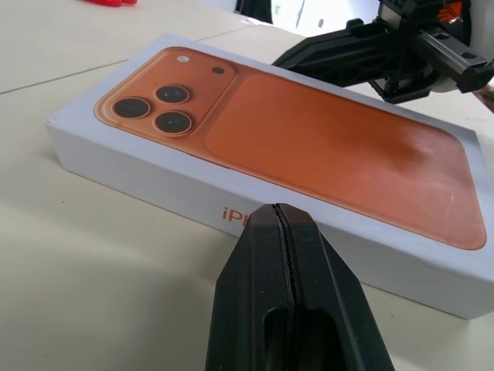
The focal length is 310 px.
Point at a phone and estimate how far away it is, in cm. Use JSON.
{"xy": [387, 166], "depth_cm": 12.5}
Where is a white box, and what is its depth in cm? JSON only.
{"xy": [415, 267], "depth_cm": 10.2}
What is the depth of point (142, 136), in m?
0.112
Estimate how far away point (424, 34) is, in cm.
14.9
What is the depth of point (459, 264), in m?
0.097
